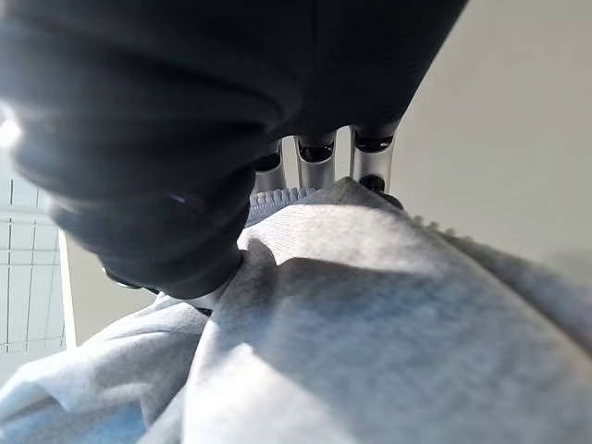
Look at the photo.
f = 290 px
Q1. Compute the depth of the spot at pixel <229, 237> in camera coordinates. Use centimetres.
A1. 8.4 cm

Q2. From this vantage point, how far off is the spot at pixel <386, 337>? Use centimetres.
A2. 7.2 cm

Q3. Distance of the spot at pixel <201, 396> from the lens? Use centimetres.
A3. 7.9 cm

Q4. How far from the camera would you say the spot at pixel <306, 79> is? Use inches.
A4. 2.5 in

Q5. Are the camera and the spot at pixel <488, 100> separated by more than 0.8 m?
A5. No

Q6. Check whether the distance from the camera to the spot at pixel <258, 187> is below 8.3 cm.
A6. No

